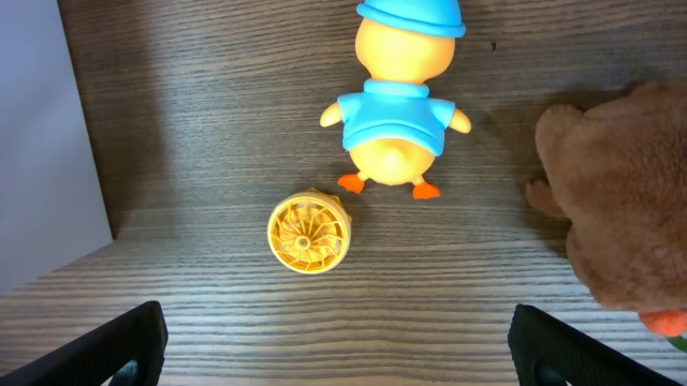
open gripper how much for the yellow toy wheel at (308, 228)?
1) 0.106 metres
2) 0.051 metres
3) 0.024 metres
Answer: 2
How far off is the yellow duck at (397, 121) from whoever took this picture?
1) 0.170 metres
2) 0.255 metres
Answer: 1
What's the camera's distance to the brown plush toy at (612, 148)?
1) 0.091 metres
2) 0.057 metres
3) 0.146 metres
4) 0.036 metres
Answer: 3
